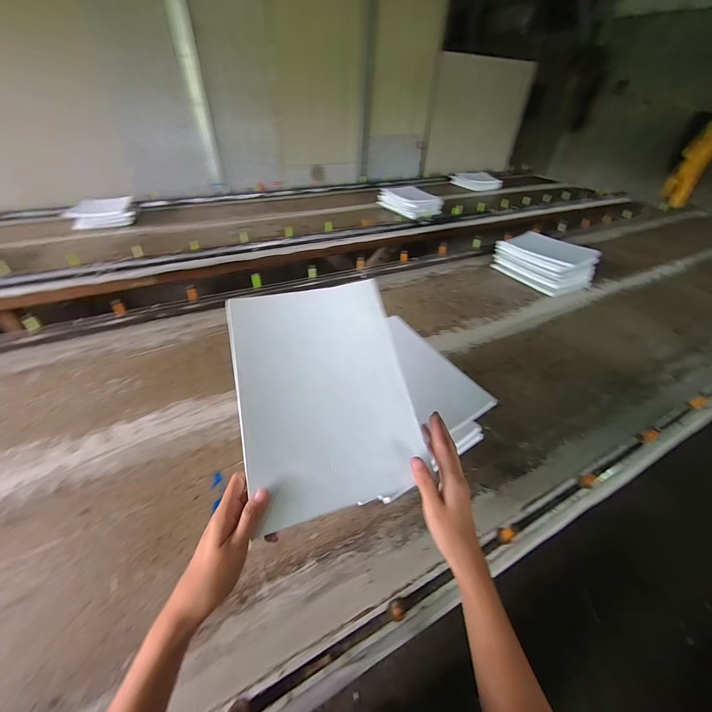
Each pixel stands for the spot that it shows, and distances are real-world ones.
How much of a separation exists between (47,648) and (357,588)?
385 millimetres

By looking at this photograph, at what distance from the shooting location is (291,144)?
2095 mm

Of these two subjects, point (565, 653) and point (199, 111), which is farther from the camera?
point (199, 111)

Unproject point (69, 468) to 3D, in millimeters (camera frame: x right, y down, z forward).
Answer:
(-510, 200, 548)

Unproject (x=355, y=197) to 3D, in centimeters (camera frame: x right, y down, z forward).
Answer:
(-0.2, -105.8, 205.0)

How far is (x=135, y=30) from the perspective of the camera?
1.652 m

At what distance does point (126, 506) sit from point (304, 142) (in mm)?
2368

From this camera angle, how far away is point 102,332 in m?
0.820

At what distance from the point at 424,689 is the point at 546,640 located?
0.545 m

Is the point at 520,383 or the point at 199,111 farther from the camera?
the point at 199,111

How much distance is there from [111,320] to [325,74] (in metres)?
2.109

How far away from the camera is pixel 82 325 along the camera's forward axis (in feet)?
2.672

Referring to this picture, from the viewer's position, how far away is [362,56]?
6.598ft

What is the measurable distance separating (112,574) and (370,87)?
2.820m

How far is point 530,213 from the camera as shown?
2.048m

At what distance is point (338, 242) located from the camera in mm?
1454

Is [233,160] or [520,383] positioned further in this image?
[233,160]

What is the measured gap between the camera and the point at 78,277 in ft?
3.549

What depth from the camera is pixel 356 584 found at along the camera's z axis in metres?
0.439

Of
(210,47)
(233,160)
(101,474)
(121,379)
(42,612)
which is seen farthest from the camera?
(233,160)

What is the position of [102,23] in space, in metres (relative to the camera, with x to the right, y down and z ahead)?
(-1.342, -1.758, 1.629)

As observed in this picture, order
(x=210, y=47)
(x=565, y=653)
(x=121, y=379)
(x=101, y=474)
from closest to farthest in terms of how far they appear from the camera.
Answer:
(x=101, y=474) → (x=121, y=379) → (x=565, y=653) → (x=210, y=47)

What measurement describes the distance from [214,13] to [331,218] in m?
1.278
